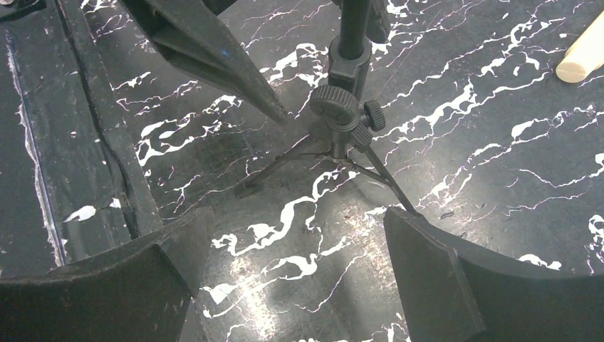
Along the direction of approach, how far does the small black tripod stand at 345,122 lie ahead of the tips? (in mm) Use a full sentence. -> Moving straight along its axis, the tool tip reaches the level of the small black tripod stand after 66 millimeters.
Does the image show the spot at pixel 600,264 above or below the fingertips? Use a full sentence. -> The spot at pixel 600,264 appears below the fingertips in the image.
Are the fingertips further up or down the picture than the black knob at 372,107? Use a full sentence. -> In the picture, the fingertips appear further down.
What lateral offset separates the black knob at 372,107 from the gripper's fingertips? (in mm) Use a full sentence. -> The side-to-side move that centers the gripper on the black knob at 372,107 is 51 millimeters right.
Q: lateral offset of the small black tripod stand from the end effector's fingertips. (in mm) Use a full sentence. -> With respect to the gripper tips, the lateral displacement of the small black tripod stand is 29 millimeters right.
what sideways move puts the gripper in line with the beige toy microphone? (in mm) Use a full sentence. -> The left/right gap between the gripper fingers and the beige toy microphone measures 263 millimeters right.
